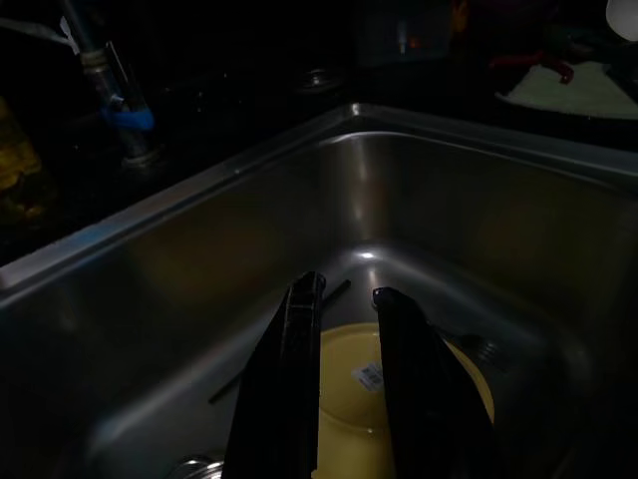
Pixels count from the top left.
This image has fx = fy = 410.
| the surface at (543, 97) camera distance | 35.5 cm |
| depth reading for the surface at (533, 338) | 40.1 cm |
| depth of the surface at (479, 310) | 44.1 cm |
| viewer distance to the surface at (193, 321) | 42.4 cm |
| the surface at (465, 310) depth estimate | 44.8 cm |
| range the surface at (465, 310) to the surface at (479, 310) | 1.6 cm |
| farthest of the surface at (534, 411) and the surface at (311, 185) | The surface at (311, 185) |
